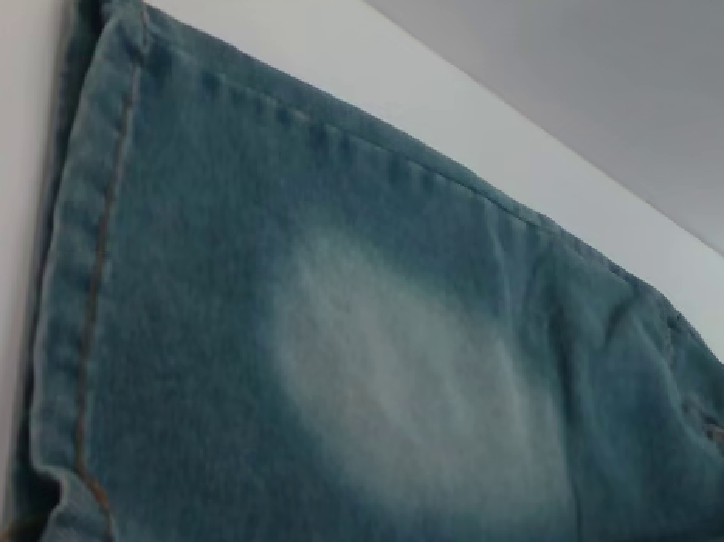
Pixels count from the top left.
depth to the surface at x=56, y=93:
27.1 cm
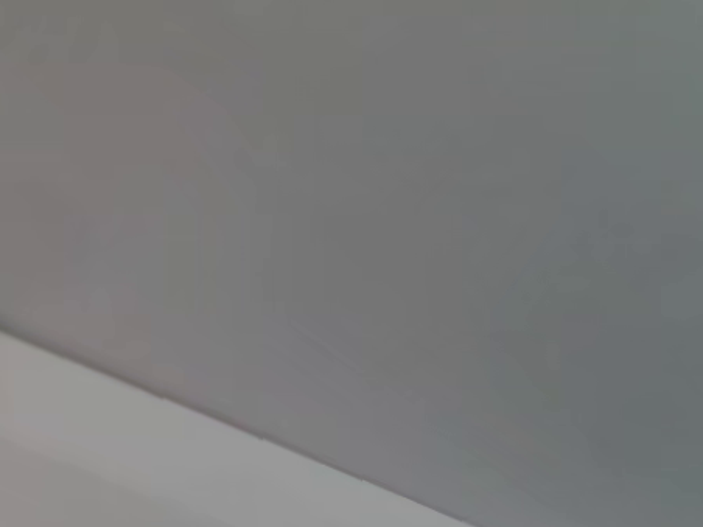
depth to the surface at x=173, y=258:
31.5 cm
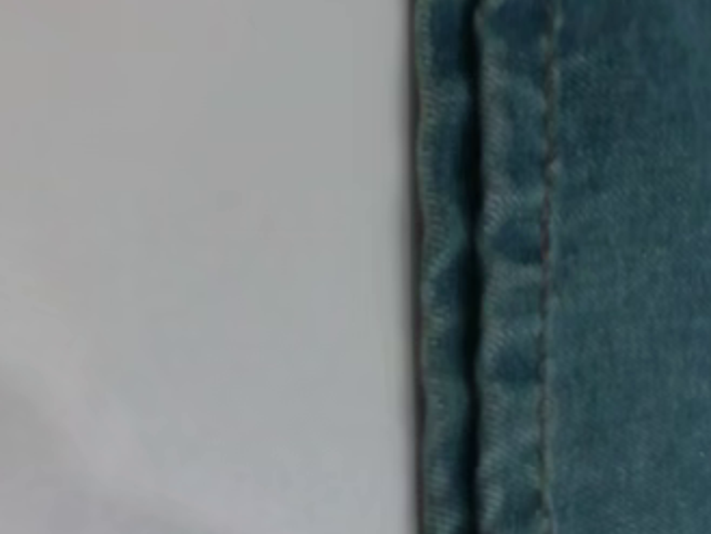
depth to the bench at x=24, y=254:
13.7 cm
